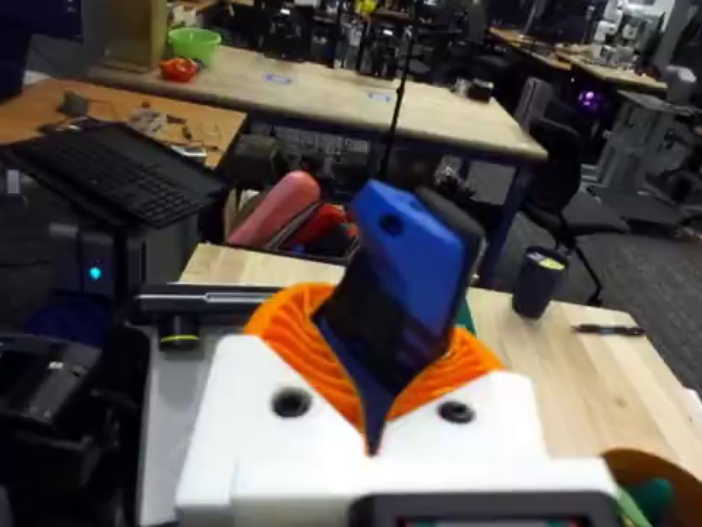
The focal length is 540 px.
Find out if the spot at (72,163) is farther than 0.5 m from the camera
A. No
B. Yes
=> B.
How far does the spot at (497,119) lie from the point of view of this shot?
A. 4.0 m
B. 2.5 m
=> B.
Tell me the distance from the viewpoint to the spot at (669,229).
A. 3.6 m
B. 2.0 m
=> A.
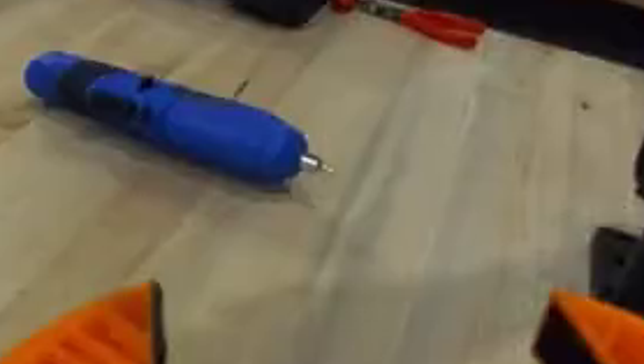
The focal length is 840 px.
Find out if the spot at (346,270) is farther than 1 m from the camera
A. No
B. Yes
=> A.
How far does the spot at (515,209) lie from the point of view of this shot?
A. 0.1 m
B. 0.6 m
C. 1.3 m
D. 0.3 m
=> B.
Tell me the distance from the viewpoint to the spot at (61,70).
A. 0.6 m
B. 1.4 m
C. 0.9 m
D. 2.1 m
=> A.
